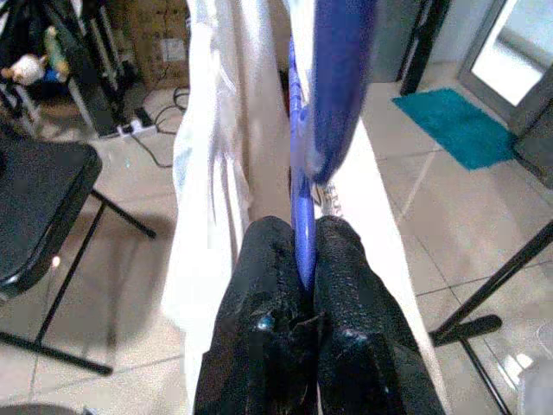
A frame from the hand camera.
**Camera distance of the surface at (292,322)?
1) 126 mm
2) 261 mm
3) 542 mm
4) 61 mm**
4

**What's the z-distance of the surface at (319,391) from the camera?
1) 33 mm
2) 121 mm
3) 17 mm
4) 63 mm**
4

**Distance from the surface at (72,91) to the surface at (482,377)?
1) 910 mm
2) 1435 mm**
2

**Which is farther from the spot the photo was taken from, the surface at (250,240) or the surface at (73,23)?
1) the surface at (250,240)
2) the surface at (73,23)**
2

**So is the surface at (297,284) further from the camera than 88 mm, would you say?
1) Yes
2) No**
2

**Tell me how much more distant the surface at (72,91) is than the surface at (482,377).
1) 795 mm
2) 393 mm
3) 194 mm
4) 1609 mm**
2

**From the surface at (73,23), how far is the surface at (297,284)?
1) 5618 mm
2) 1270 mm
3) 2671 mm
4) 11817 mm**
2

